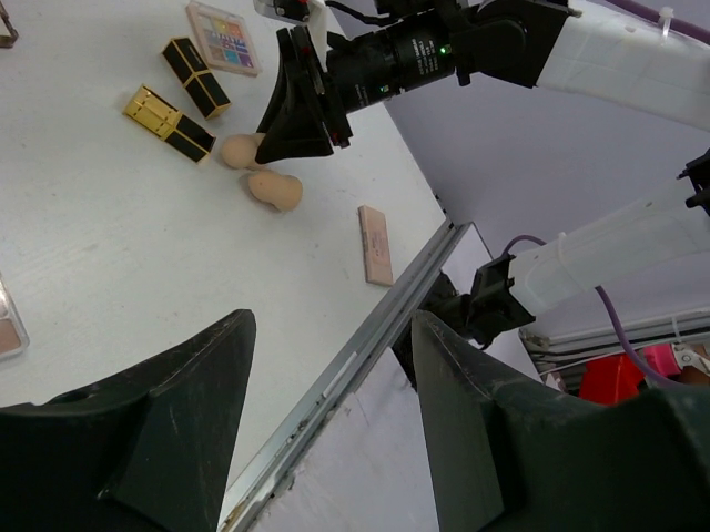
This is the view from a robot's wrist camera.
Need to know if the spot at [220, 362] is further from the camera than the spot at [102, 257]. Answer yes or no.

No

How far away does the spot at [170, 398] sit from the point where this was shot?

8.2 centimetres

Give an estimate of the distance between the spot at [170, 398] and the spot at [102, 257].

27.9 centimetres

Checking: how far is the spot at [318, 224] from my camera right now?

50.9 centimetres

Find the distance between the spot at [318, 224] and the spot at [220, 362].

40.3 centimetres

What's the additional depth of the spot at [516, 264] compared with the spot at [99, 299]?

20.3 centimetres

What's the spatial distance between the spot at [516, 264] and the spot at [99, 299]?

42.8 centimetres

